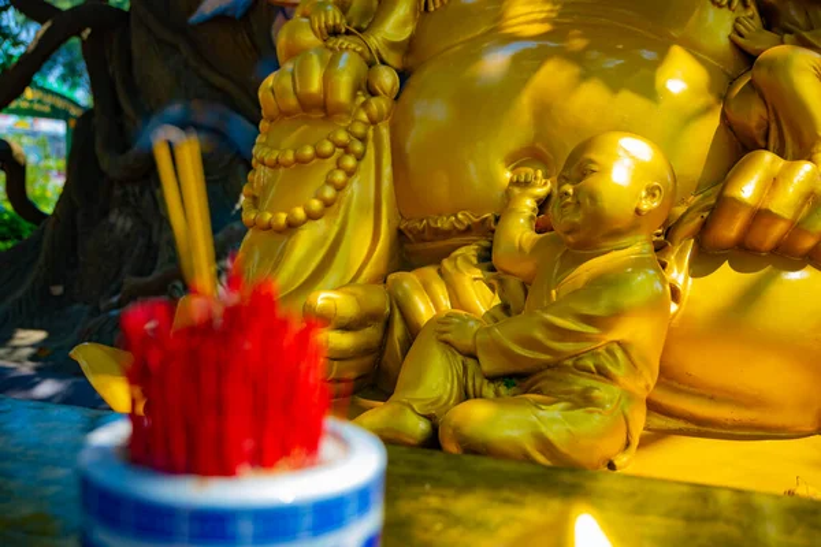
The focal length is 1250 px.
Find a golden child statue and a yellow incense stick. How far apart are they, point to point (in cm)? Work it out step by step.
Golden child statue: pixel (560, 324), depth ≈ 147.6 cm
Yellow incense stick: pixel (196, 218), depth ≈ 84.7 cm
Offset in the image plane ≈ 33.5 cm
Depth offset = 147.6 - 84.7 = 62.9 cm
Straight-line distance = √(offset in the image plane² + depth offset²) = √(33.5² + 62.9²) = 71.3 cm
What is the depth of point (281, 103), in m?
1.885
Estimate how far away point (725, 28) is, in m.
1.827
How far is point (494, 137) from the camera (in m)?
1.810
